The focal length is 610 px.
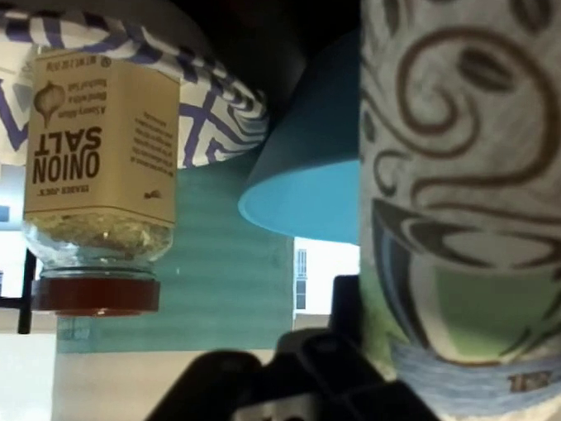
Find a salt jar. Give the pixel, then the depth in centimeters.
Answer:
[101,171], 22.2 centimeters

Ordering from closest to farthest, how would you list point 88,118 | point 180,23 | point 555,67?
point 555,67, point 180,23, point 88,118

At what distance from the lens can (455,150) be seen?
0.081m

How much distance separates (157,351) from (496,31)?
0.812 feet

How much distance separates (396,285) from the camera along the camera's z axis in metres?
0.108

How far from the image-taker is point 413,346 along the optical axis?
117mm

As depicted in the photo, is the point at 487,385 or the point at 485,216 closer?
the point at 485,216

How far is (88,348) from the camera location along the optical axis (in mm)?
293

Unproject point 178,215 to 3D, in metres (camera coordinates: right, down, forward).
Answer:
(-0.047, 0.002, 0.294)

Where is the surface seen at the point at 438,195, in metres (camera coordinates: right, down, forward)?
(0.023, -0.002, 0.088)

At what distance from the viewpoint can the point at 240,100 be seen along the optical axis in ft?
0.682

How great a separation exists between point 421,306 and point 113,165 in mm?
147

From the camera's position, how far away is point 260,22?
0.239 metres

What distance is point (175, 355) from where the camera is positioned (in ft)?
0.944

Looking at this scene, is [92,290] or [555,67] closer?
[555,67]

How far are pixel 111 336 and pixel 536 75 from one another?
0.837ft

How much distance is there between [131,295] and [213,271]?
7.5 cm

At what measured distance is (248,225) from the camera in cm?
30.8
